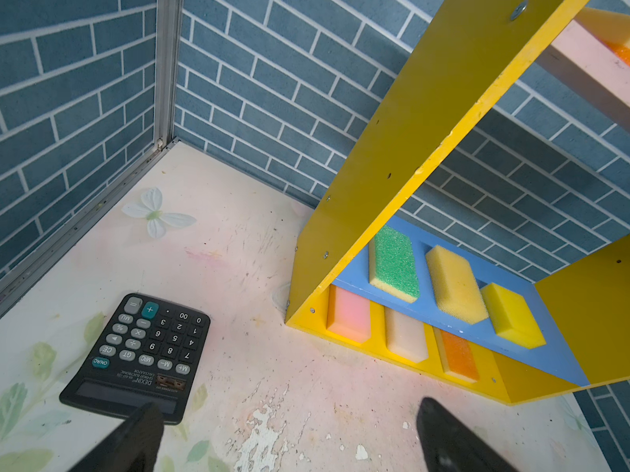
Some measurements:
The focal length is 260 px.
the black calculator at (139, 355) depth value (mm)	288
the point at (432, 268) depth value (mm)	454
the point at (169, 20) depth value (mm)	472
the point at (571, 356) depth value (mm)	511
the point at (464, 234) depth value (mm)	716
